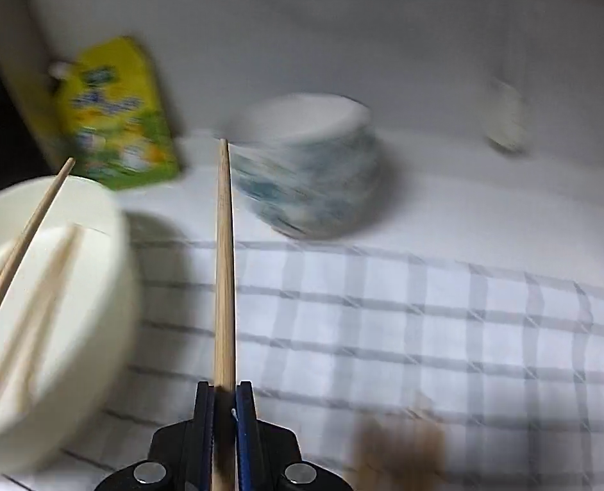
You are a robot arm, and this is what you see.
The z-distance from the camera to the surface at (x=143, y=237) is 35.1 centimetres.
When the surface at (x=154, y=0) and the surface at (x=199, y=126) are compared by distance to the camera, the closer is the surface at (x=154, y=0).
From the lens, the surface at (x=226, y=3) is about 31.9 centimetres away.
